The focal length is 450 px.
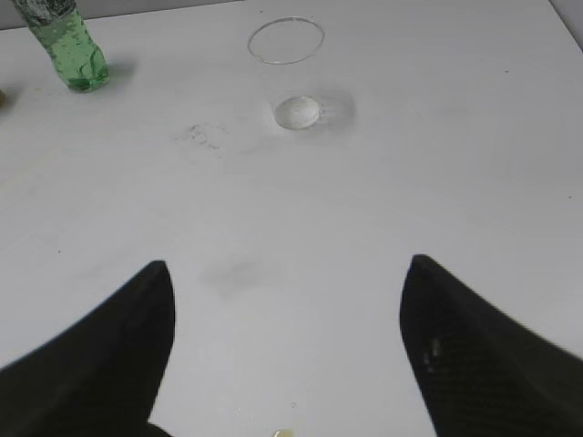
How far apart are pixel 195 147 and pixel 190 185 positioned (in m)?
0.052

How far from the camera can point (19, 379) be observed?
67 millimetres

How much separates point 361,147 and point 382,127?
35 millimetres

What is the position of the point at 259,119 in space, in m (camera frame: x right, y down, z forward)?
(-0.038, -0.091, 0.494)

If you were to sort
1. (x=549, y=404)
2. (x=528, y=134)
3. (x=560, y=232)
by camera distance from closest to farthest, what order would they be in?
(x=549, y=404) < (x=560, y=232) < (x=528, y=134)

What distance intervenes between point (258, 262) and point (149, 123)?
0.771 ft

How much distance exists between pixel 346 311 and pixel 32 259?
0.291 meters

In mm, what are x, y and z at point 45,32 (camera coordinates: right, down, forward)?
(-276, -188, 500)

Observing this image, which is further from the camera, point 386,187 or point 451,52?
point 451,52

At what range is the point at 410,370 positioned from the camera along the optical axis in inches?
12.40

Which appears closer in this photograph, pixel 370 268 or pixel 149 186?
pixel 370 268

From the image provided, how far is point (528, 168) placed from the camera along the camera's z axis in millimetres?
408

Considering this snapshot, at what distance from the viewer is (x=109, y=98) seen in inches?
21.66

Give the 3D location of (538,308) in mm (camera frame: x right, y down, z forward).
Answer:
(180, 78, 331)

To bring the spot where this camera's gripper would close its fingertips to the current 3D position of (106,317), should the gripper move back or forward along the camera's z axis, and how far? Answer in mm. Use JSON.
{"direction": "back", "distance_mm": 34}

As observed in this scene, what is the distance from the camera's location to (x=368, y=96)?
1.622ft

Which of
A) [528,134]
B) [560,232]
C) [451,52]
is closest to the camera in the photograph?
[560,232]

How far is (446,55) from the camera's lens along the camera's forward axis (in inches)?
20.44

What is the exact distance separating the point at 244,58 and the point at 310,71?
172mm

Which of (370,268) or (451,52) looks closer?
(370,268)

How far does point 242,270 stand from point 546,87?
1.194 ft

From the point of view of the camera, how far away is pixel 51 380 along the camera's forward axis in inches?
2.62

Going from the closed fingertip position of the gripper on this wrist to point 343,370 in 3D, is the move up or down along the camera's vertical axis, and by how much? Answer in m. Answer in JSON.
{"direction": "down", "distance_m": 0.095}

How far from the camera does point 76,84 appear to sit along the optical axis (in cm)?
56.0

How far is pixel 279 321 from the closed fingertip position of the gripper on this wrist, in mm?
237

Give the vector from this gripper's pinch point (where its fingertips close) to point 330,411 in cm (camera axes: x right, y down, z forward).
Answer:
(2.6, 11.7, 18.4)

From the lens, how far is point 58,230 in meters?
0.431
